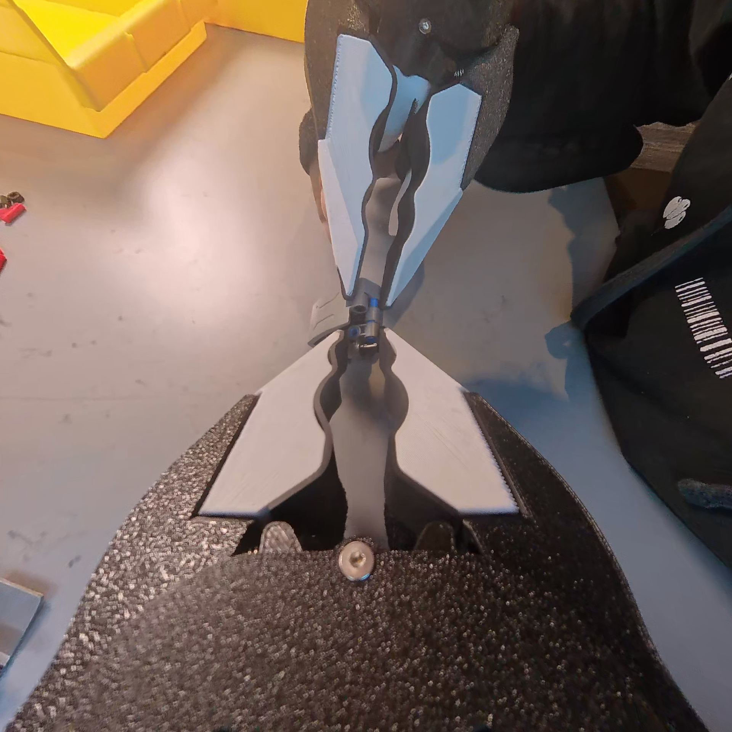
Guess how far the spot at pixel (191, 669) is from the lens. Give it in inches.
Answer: Looking through the camera, the spot at pixel (191, 669) is about 1.6in away.
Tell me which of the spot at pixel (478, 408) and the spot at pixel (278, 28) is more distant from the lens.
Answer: In this photo, of the spot at pixel (478, 408) and the spot at pixel (278, 28), the more distant one is the spot at pixel (278, 28).
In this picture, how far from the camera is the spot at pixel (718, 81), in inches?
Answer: The spot at pixel (718, 81) sits 7.6in from the camera.
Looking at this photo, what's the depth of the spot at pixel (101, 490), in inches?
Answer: The distance from the camera to the spot at pixel (101, 490) is 5.9in.
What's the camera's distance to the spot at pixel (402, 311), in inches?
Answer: By my estimate, the spot at pixel (402, 311) is 8.1in from the camera.
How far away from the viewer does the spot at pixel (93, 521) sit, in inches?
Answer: The z-distance from the camera to the spot at pixel (93, 521) is 5.7in.
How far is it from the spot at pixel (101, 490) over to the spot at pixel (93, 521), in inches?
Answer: Measured point to point, the spot at pixel (101, 490) and the spot at pixel (93, 521) are 0.5in apart.
